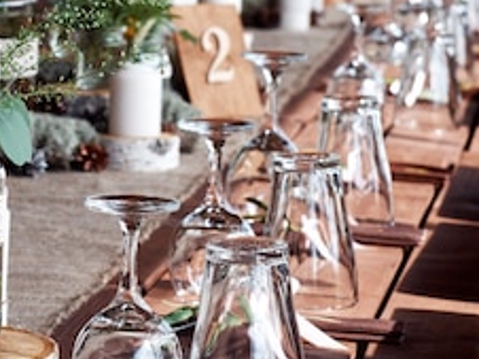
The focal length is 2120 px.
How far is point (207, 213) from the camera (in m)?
2.209
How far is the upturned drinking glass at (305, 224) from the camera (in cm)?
212.5
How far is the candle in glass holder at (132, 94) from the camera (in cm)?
288.1
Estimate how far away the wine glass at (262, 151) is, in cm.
256.1
